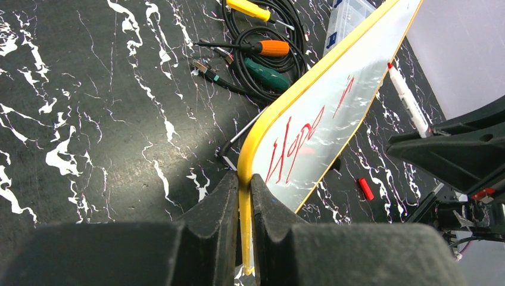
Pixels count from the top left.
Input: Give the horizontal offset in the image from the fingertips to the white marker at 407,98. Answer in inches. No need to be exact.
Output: right 6
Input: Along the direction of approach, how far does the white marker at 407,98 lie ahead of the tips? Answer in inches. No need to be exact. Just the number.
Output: 4
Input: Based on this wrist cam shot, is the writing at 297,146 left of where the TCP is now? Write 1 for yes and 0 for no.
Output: 0
